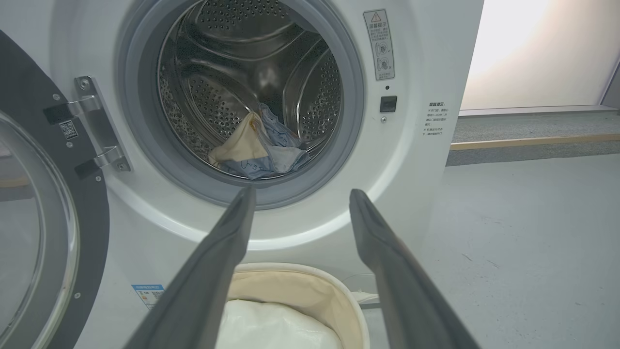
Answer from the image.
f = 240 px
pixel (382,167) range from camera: 36.8 cm
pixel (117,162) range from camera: 35.3 cm
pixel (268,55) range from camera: 57.6 cm
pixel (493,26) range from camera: 115.7 cm
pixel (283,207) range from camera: 41.3 cm
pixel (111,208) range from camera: 38.0 cm
